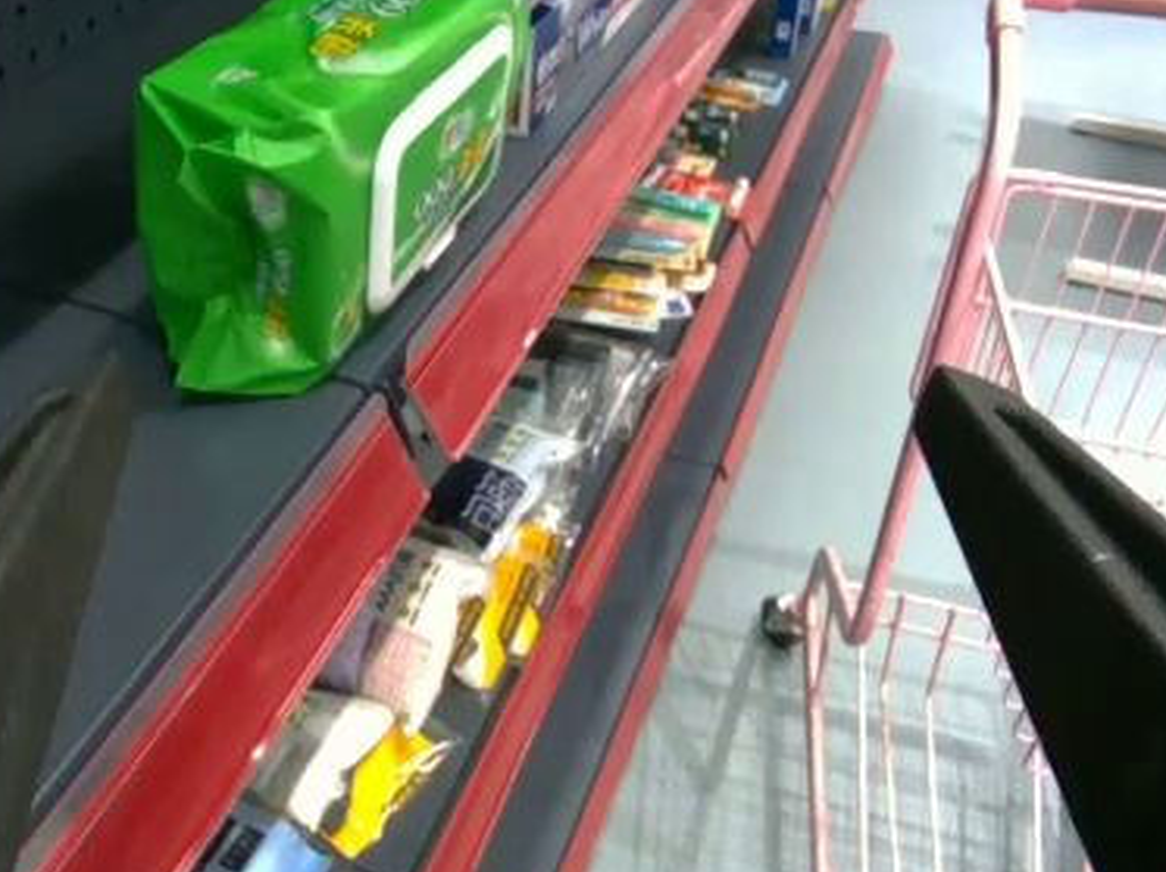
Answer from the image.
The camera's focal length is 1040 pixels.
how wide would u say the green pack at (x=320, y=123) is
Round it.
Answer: 10 cm
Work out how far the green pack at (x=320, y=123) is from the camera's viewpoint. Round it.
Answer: 30 cm
